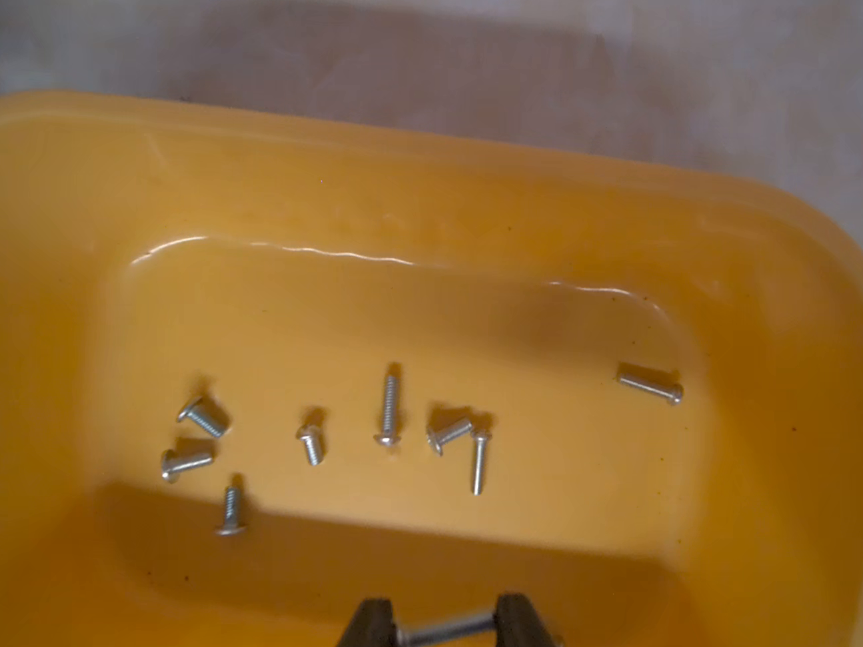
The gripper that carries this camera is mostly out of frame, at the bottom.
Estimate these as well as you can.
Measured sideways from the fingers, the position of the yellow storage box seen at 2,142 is 10 centimetres left.
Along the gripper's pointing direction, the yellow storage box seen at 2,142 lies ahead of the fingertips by 5 centimetres.
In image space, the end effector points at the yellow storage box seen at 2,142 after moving up.
